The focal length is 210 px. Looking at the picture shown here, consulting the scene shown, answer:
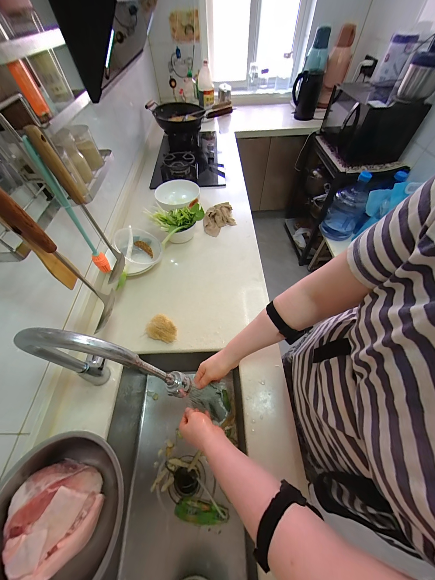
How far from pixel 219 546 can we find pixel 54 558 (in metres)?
0.403

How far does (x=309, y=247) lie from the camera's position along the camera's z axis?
70.05 inches

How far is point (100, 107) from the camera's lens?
1.072m

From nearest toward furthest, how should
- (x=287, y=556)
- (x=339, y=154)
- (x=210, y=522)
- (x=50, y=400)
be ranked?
(x=287, y=556), (x=50, y=400), (x=210, y=522), (x=339, y=154)

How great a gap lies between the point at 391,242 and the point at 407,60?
5.042 ft

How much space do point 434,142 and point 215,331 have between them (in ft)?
4.826

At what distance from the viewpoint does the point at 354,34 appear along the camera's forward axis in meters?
1.380

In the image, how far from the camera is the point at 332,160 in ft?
4.499

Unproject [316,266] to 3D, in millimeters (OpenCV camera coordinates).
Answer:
(903, -216, 1879)

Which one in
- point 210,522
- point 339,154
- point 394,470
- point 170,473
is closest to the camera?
point 394,470

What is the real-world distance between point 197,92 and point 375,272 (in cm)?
181.8

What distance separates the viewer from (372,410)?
9.73 inches

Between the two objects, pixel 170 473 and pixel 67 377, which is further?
pixel 170 473

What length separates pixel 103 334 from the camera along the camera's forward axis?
23.79 inches

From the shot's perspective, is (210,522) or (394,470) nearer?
(394,470)

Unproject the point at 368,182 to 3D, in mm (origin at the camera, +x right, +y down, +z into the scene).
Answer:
(824, -587, 1121)

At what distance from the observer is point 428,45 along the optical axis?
867 mm

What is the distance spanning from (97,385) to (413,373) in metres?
0.642

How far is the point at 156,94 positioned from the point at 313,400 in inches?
92.75

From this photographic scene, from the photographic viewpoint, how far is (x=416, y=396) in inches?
8.02

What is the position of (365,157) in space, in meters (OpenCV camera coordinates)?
(0.868, -0.781, 1.208)

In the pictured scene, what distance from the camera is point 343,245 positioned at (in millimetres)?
1367

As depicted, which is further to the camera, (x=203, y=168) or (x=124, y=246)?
(x=203, y=168)
